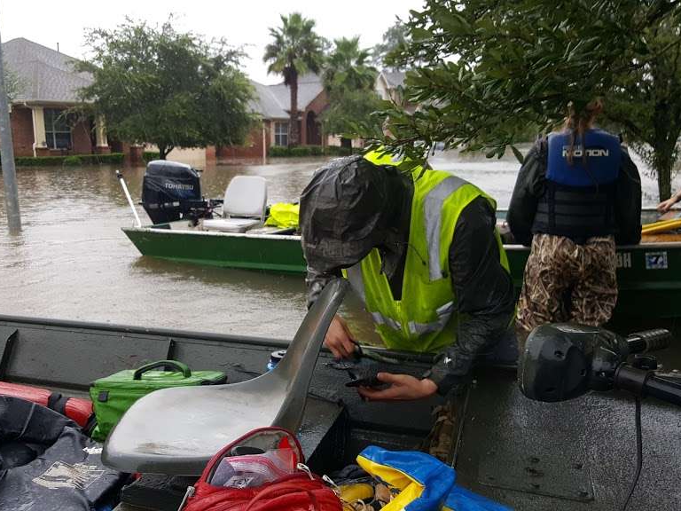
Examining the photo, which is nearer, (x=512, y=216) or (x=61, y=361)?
(x=61, y=361)

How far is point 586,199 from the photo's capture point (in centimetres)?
465

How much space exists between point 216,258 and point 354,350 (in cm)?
630

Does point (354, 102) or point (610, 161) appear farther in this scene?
point (354, 102)

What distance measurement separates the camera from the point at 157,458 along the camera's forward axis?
2.00 meters

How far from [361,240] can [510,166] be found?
30114 millimetres

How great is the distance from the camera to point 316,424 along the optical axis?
7.69 ft

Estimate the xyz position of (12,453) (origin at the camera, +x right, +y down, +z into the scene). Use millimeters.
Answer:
(-1430, 866, 2766)

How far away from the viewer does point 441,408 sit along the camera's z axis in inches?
102

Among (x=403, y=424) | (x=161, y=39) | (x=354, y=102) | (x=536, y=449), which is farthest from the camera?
(x=354, y=102)

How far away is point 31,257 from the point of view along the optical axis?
34.6ft

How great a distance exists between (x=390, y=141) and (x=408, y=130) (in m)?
0.05

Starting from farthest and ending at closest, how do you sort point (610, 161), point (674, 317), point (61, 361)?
point (674, 317) > point (610, 161) > point (61, 361)

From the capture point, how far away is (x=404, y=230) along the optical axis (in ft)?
7.83

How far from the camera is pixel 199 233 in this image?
847 cm

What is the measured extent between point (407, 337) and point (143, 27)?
2686cm

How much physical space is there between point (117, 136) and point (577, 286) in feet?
79.5

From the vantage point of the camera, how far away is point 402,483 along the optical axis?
1814 mm

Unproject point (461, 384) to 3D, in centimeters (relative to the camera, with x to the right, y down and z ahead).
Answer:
(44, 48, 244)

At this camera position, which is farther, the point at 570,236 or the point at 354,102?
the point at 354,102

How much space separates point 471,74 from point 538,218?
3.45 m

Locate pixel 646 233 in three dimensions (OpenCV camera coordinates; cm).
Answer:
(288, -20, 633)

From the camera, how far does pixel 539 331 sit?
4.42 ft
